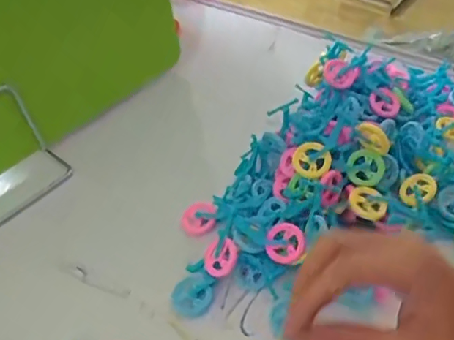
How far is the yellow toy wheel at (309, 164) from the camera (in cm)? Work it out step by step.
Opposite edges: (291, 160), (332, 160)
Physical size ≈ 3.2 cm
Size in the image = 332 - 291 = 41 px
Focal length ≈ 510 px
Depth = focal length × physical size / size in the image = 510 × 3.2 / 41 = 39.8 cm
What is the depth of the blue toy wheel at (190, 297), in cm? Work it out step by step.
Opposite edges: (193, 273), (193, 318)
Physical size ≈ 3.3 cm
Size in the image = 318 - 273 = 45 px
Depth = focal length × physical size / size in the image = 510 × 3.3 / 45 = 37.4 cm
